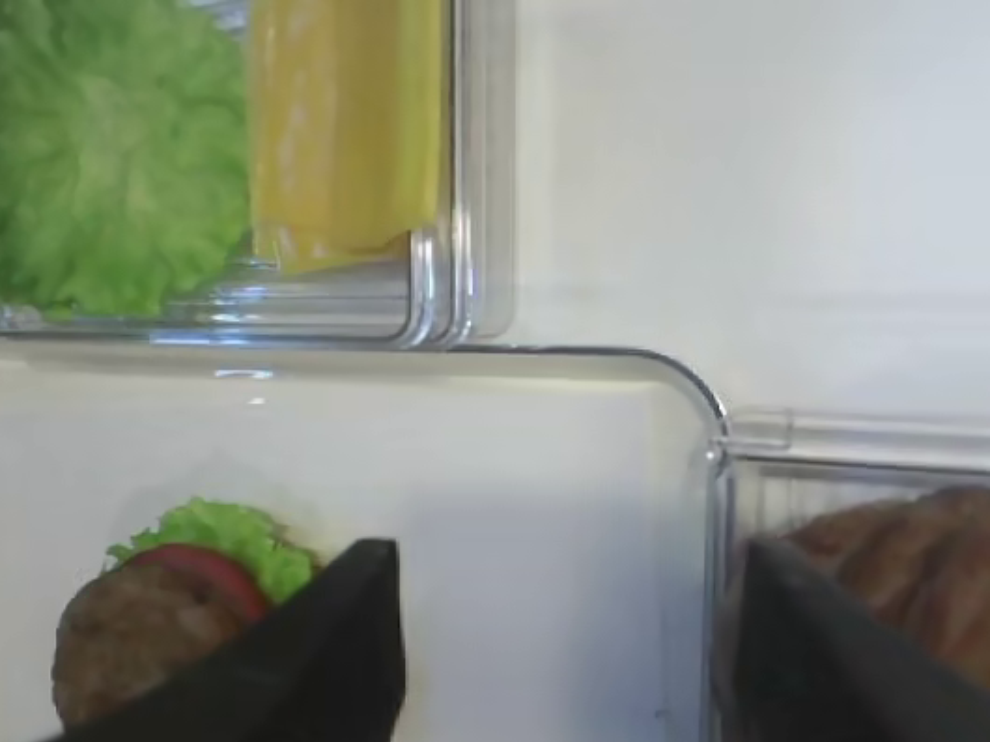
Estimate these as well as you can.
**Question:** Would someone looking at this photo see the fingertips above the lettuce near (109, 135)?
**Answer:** No.

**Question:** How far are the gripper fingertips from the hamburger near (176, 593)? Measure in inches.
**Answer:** 9.5 in.

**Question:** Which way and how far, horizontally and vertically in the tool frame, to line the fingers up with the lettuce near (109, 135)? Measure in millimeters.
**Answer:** 162 mm to the left / 48 mm up.

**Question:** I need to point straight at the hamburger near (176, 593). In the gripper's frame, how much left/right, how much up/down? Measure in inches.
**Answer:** 5.3 in to the left / 3.8 in down.

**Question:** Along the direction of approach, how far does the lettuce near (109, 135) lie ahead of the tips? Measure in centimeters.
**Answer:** 24.2 cm.

